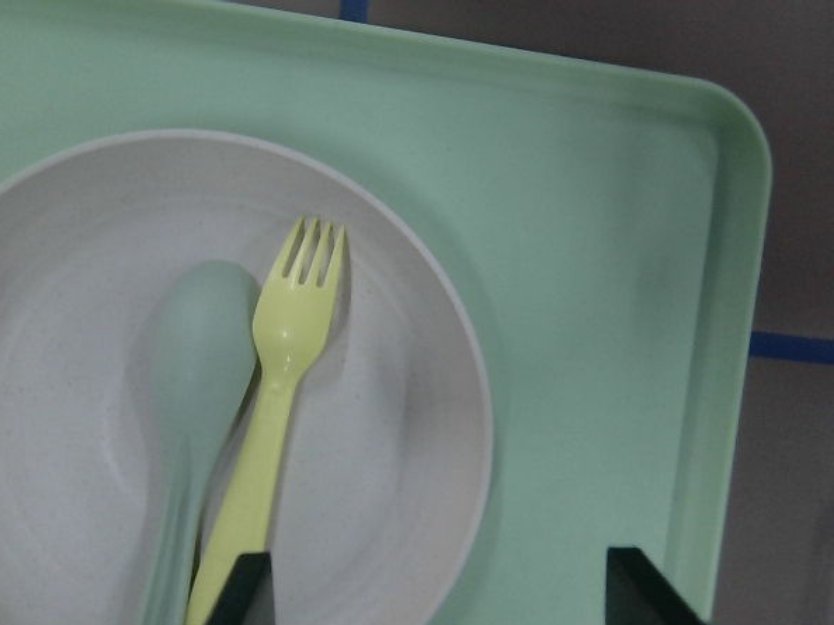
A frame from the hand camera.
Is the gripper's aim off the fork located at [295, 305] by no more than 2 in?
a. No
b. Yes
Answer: a
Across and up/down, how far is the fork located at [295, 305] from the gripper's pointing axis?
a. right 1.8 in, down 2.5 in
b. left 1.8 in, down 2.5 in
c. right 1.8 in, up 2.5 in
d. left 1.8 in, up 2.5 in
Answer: d
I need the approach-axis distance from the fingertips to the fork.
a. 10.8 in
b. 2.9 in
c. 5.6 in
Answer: b
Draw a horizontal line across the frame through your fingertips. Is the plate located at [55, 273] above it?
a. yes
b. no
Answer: a
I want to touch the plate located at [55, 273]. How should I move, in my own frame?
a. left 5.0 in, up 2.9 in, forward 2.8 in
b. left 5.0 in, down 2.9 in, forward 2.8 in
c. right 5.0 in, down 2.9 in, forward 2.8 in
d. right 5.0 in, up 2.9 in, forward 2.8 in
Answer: a
